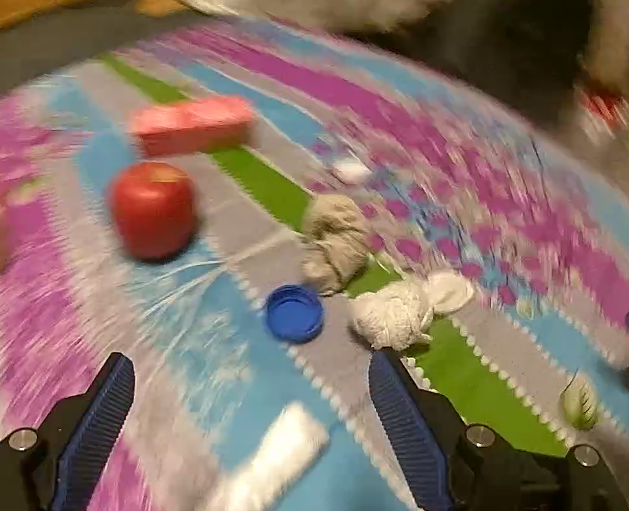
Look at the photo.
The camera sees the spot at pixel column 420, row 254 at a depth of 12.5 in.
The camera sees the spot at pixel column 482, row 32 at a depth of 41.7 in.
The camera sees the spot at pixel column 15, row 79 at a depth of 24.3 in.
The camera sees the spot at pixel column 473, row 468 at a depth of 2.7 in.
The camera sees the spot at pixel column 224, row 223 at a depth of 13.3 in.
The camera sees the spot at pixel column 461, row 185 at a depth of 15.3 in.
